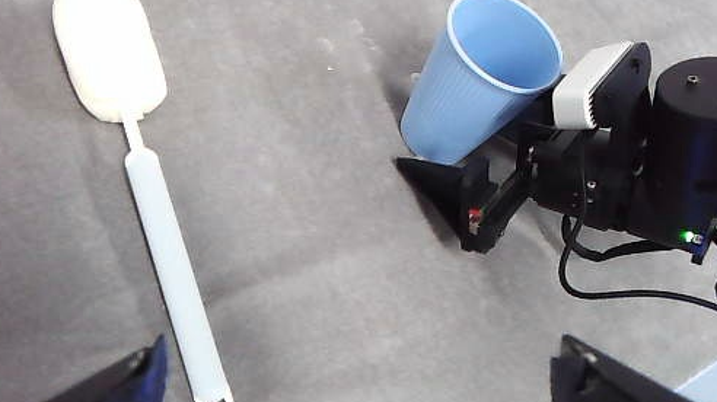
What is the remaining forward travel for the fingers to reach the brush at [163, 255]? 8.8 inches ahead.
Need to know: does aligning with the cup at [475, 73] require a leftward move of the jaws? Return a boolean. False
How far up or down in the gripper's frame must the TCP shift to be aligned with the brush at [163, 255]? It's 2.9 inches down.
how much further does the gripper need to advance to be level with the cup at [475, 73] I'd say 11.2 inches.
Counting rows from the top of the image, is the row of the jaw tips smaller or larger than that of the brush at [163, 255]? The row number is larger for the jaw tips.
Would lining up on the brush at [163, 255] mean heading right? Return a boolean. False
